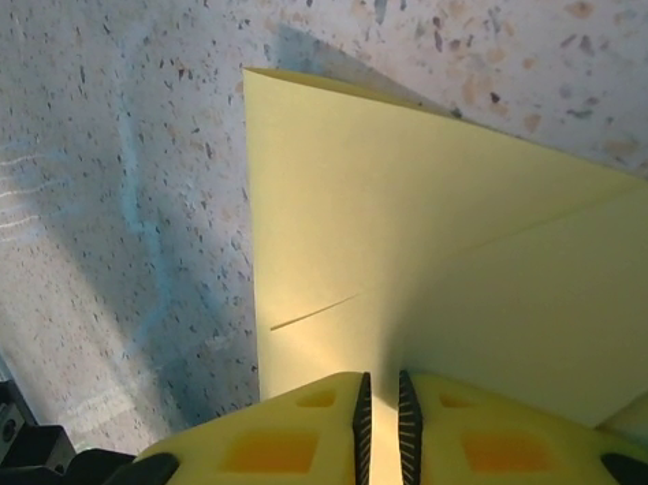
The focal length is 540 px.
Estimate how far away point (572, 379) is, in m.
0.070
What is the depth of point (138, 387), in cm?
20.1
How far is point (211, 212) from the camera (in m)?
0.128
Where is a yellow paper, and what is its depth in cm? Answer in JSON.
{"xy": [578, 310], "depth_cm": 6.6}
